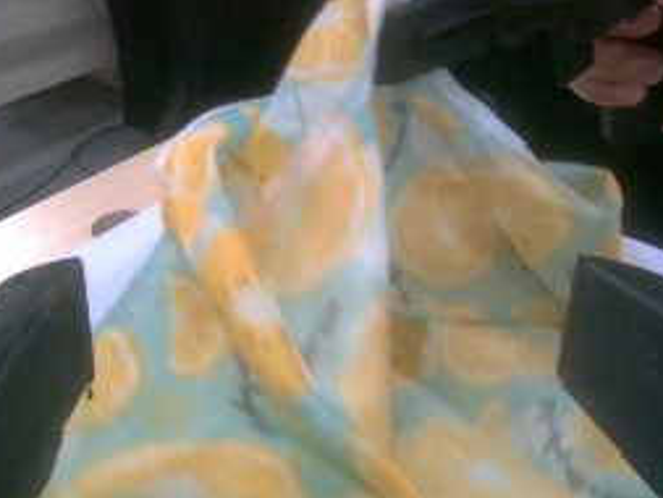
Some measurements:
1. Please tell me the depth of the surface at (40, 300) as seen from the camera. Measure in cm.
7.7 cm
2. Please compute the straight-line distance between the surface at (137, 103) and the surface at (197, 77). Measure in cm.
30.9 cm
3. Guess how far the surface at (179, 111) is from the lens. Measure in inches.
64.9 in
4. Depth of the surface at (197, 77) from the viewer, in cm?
153.7 cm
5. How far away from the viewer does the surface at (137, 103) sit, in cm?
173.1 cm
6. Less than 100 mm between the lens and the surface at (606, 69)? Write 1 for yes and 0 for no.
0
